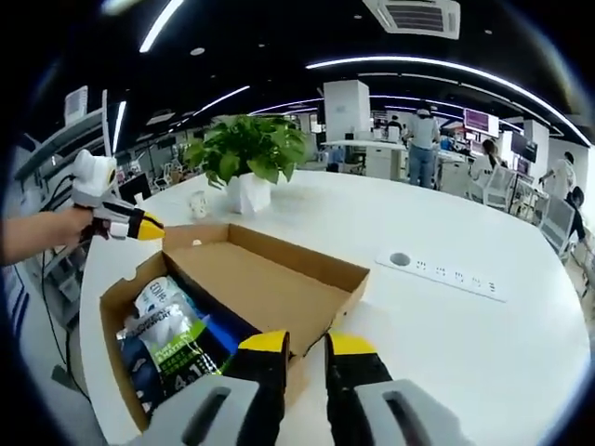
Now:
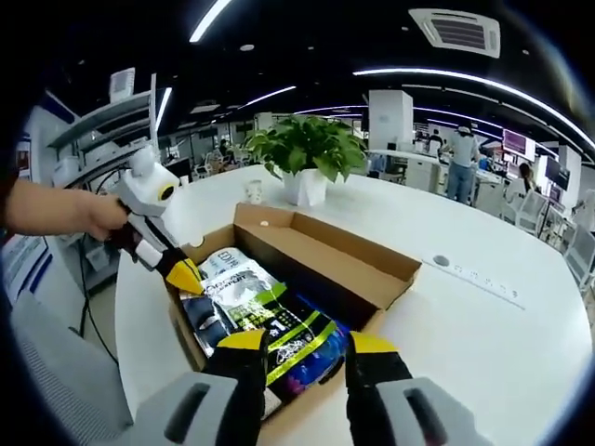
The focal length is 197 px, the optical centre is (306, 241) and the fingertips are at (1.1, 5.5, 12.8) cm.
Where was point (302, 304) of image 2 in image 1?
[220, 346]
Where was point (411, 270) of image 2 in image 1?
[358, 279]
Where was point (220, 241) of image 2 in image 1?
[151, 271]
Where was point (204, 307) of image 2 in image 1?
[136, 346]
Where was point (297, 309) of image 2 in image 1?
[213, 353]
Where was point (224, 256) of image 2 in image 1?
[155, 289]
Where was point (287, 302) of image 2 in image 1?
[205, 343]
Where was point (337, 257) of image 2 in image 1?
[275, 273]
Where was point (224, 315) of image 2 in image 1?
[150, 357]
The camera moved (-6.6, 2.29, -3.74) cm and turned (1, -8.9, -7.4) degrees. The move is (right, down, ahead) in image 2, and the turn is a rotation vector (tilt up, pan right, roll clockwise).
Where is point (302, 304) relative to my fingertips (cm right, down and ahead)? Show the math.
Match in image 1: (220, 346)
Lens distortion: too large to triangulate
Depth by eye: about 20.7 cm
Right of the camera: about -0.4 cm
Down from the camera: about 6.9 cm
From the fingertips = (right, down, depth) - fingertips = (-0.4, 6.9, 20.7) - (1.1, 5.5, 12.8) = (-1.5, 1.4, 7.9) cm
Is that point where the fingertips would close? no
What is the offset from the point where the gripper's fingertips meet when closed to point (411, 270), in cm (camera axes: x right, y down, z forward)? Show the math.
Match in image 1: (358, 279)
Lens distortion: too large to triangulate
Depth by eye: about 28.2 cm
Right of the camera: about 16.9 cm
Down from the camera: about 4.8 cm
From the fingertips = (right, down, depth) - fingertips = (16.9, 4.8, 28.2) - (1.1, 5.5, 12.8) = (15.8, -0.7, 15.4) cm
Is that point where the fingertips would close? no
